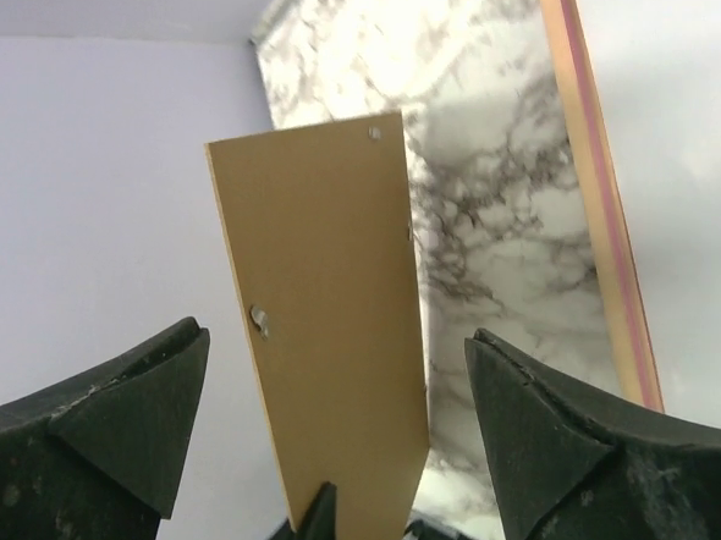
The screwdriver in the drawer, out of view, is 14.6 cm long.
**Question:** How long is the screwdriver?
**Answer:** 14.6 cm

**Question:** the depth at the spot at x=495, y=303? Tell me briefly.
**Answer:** 46.5 cm.

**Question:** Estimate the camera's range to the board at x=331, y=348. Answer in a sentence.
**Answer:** Its depth is about 32.3 cm.

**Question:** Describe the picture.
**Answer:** Between two dark gripper fingers is a flat brown rectangular panel with small metal fittings, above a white marbled surface with a pale wood-edged item at the right.

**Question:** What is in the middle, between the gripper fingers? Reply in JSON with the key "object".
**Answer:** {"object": "brown rectangular panel"}

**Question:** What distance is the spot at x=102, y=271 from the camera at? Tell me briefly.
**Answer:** About 65.5 cm.

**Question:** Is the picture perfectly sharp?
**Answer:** No, it looks somewhat soft and blurry, especially toward the top.

